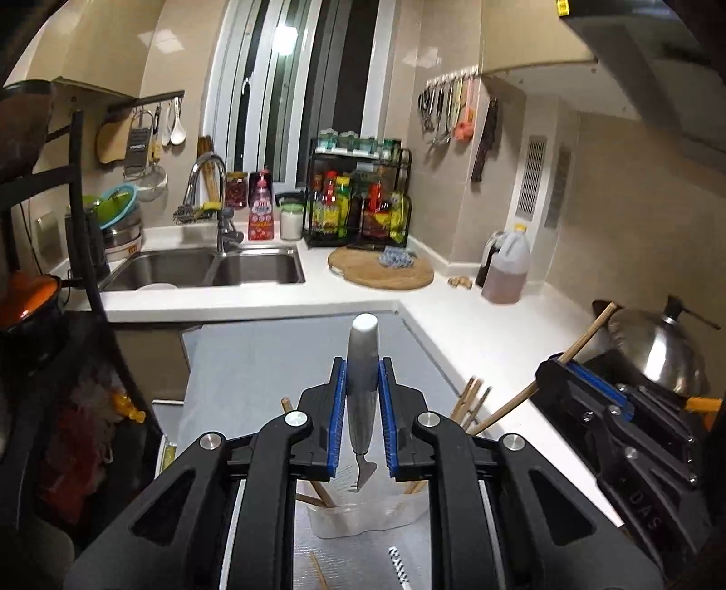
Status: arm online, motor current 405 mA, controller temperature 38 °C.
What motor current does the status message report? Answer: The reported motor current is 405 mA.
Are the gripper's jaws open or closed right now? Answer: Closed around a silver-grey handle
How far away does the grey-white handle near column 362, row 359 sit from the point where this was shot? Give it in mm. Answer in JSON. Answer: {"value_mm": 102}
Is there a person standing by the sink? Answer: No, nobody is standing by the sink.
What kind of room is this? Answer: A kitchen
